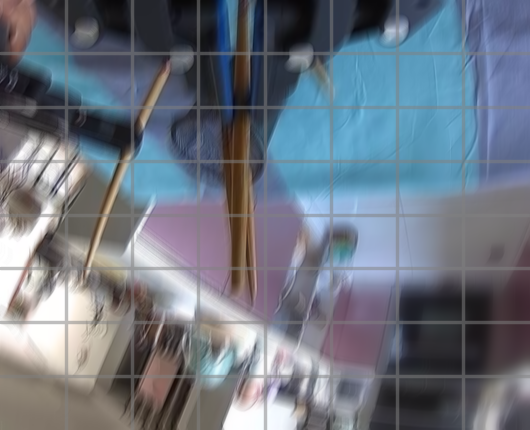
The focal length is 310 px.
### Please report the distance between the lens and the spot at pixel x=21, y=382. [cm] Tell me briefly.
Looks like 240 centimeters.

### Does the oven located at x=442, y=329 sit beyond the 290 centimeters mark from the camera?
No.

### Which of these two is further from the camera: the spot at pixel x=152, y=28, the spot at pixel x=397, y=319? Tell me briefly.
That would be the spot at pixel x=397, y=319.

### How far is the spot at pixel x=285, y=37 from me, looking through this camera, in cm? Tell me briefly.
I'd estimate 7 centimeters.

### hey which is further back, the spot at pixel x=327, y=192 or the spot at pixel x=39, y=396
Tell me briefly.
The spot at pixel x=39, y=396, it's more distant.

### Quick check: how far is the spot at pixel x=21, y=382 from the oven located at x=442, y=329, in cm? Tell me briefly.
~433 centimeters

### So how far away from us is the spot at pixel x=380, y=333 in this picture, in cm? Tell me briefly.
Its depth is about 206 centimeters.

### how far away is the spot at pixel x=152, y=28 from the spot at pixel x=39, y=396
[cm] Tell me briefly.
Best guess: 402 centimeters.

